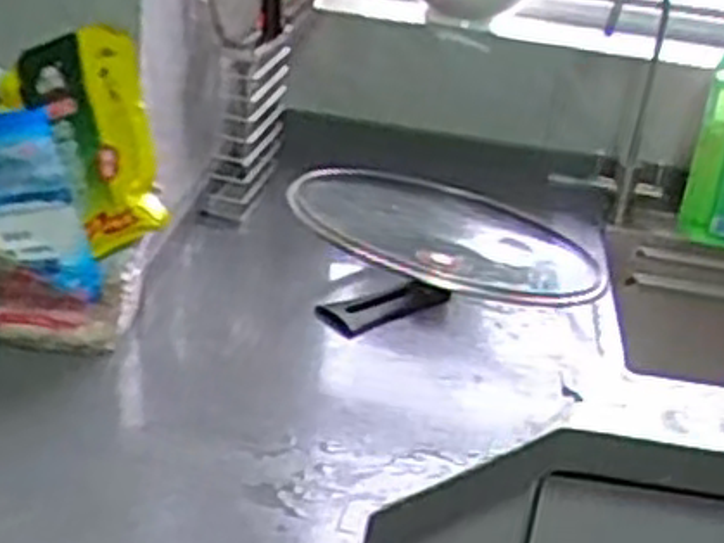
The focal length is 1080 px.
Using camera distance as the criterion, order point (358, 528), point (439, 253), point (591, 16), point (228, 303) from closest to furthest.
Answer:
point (358, 528) < point (439, 253) < point (228, 303) < point (591, 16)

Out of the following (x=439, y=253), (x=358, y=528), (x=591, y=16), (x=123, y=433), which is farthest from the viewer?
(x=591, y=16)

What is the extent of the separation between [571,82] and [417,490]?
70.6 cm

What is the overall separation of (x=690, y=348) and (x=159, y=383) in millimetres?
716

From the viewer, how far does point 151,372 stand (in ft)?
3.13

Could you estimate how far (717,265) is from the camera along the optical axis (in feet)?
4.34

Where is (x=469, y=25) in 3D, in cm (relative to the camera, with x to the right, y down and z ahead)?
(13.8, -31.8, 138.7)

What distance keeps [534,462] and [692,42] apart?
75.7cm

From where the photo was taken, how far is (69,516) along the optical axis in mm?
768

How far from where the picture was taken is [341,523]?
30.66 inches

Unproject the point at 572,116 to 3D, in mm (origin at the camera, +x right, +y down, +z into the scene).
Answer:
(273, -200, 1389)

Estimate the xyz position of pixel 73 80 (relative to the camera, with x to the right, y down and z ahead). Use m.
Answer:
(-0.244, -0.162, 0.924)

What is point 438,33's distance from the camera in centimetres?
140.9

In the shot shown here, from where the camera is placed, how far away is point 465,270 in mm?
1074

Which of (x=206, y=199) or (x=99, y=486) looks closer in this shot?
(x=99, y=486)

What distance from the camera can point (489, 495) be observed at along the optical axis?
893 mm

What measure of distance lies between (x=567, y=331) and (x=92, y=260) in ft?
1.55

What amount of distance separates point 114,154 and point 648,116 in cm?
77.2

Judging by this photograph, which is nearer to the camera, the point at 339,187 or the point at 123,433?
the point at 123,433

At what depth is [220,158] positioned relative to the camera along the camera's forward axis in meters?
1.17

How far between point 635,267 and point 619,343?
292 millimetres

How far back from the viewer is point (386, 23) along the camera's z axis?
1.43 m

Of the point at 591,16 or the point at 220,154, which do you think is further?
the point at 591,16
